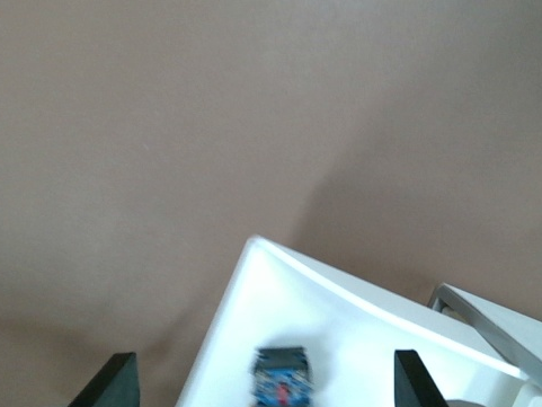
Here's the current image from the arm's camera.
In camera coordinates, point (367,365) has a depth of 31.1 cm.
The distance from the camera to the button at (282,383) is 28.3 cm.
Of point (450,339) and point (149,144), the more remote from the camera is point (149,144).
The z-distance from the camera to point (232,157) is 36.2 cm.
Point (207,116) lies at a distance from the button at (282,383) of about 21.1 cm.
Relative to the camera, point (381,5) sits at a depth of 34.1 cm.
